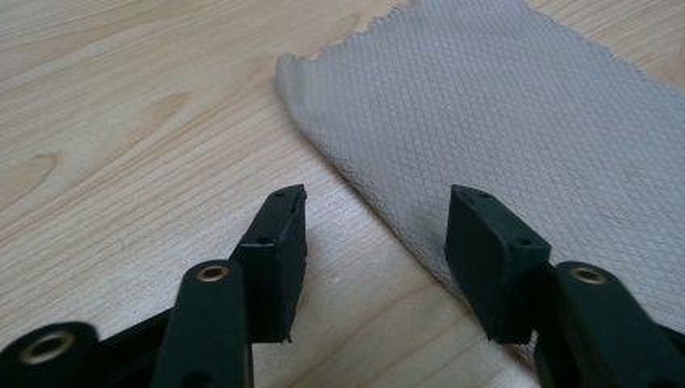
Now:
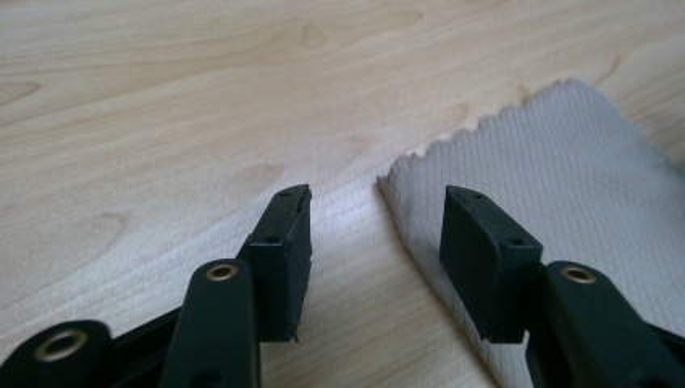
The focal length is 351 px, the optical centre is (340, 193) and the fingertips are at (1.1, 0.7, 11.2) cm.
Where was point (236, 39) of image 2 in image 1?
[143, 2]
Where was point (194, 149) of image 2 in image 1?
[111, 94]
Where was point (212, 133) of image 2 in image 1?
[126, 79]
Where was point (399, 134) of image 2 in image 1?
[295, 49]
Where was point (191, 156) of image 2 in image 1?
[109, 99]
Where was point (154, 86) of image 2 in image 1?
[72, 52]
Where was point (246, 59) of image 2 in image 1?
[152, 16]
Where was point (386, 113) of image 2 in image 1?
[282, 34]
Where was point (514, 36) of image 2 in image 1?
out of view
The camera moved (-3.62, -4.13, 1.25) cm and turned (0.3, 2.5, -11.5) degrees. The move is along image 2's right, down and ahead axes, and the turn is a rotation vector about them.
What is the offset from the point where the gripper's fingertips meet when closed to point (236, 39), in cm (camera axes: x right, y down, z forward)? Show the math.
Match in image 1: (143, 2)
Lens distortion: small
Without the rotation = (143, 2) rotated by (-0.3, -2.5, 11.5) degrees = (166, -38)
Parallax in y = -38 - 39 = -77 px
Pixels from centre = -38 - 193 = -231 px
Depth = (focal length · move down - pixels from centre · move ahead) / parallax = (351 · (-4.13) - (-231) · 1.25) / (-77) = (-1449.63 - (-288.75)) / (-77) = -1160.88 / (-77) = 15.1 cm
Right of the camera = (x - centre x) · depth / focal length = (236 - 340) · 15.1 / 351 = -4.5 cm
Down from the camera = (y - centre y) · depth / focal length = (39 - 193) · 15.1 / 351 = -6.6 cm
Offset = (right, down, depth) - fingertips = (-4.5, -6.6, 15.1) - (1.1, 0.7, 11.2) = (-5.6, -7.3, 3.9) cm
Between the fingers? no
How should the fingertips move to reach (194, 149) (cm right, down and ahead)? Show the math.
Match in image 1: (111, 94)
Lens distortion: small
Without the rotation = (111, 94) rotated by (-0.3, -2.5, 11.5) degrees = (114, 47)
Parallax in y = 47 - 149 = -102 px
Pixels from centre = 47 - 193 = -146 px
Depth = (focal length · move down - pixels from centre · move ahead) / parallax = (351 · (-4.13) - (-146) · 1.25) / (-102) = (-1449.63 - (-182.5)) / (-102) = -1267.13 / (-102) = 12.4 cm
Right of the camera = (x - centre x) · depth / focal length = (194 - 340) · 12.4 / 351 = -5.2 cm
Down from the camera = (y - centre y) · depth / focal length = (149 - 193) · 12.4 / 351 = -1.6 cm
Offset = (right, down, depth) - fingertips = (-5.2, -1.6, 12.4) - (1.1, 0.7, 11.2) = (-6.3, -2.3, 1.2) cm
Between the fingers? no
